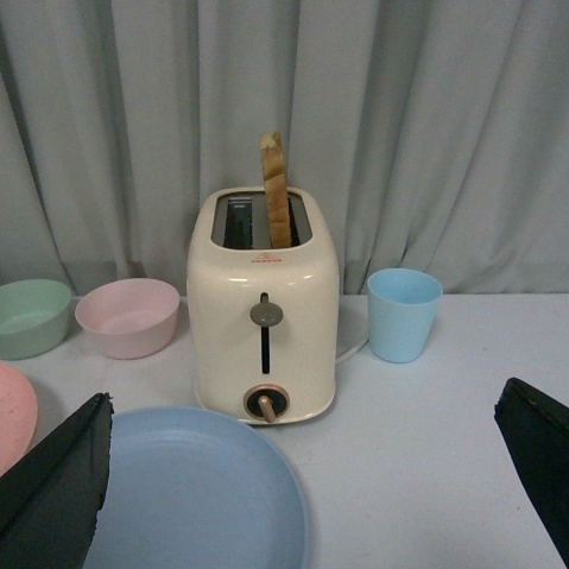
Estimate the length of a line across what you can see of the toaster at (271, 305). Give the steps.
Real size ≈ 12.0 cm
Endpoints: (188, 305), (337, 305)
Size in the image = 337 − 188 = 149 px
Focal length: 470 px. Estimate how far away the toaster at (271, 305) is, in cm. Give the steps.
Depth = focal length × real size ÷ size in the image = 470 × 12.0 ÷ 149 = 37.9 cm
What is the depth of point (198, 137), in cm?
48.9
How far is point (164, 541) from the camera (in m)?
0.336
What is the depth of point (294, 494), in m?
0.343
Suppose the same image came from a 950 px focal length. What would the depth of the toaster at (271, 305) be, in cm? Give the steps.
Depth = focal length × real size ÷ size in the image = 950 × 12.0 ÷ 149 = 76.5 cm
